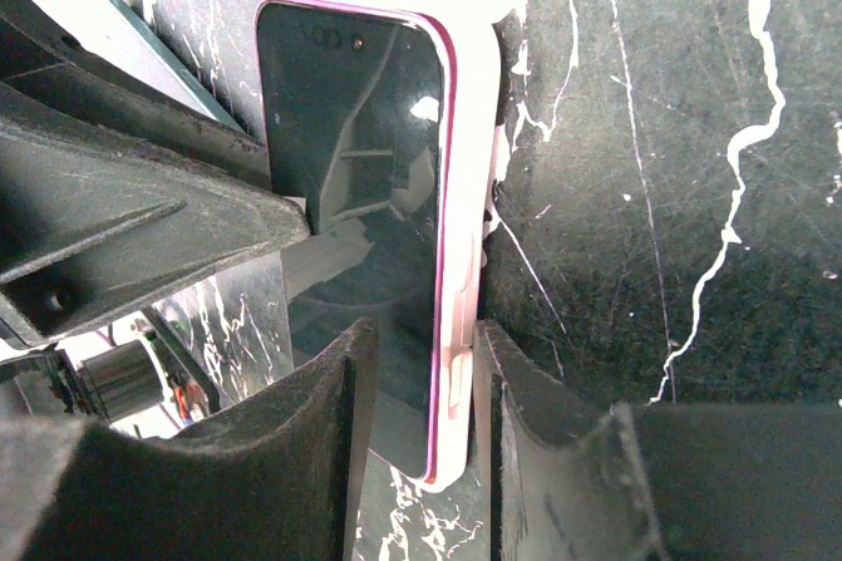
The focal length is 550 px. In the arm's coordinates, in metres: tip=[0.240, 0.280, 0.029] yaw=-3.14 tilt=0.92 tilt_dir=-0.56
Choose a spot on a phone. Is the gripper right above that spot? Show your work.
Phone: at (378, 70)
Where the gripper would land: (422, 329)
Error right in the picture ≈ -0.010 m
Error up in the picture ≈ 0.066 m
Picture right, in the arm's axes = (cos(yaw), sin(yaw)) = (cos(-3.14), sin(-3.14)) = (-1.000, -0.002)
Picture up, in the arm's axes = (-sin(yaw), cos(yaw)) = (0.002, -1.000)
Move = error right × picture right + error up × picture up = -0.010 × (-1.000, -0.002) + 0.066 × (0.002, -1.000) = (0.010, -0.066) m
Target = tip + move = (0.240, 0.280) + (0.010, -0.066) = (0.250, 0.214) m
Length of the move = √(0.010² + (-0.066)²) = 0.067 m
Lined up (within 0.02 m)? 0.067 ≥ 0.02, so no
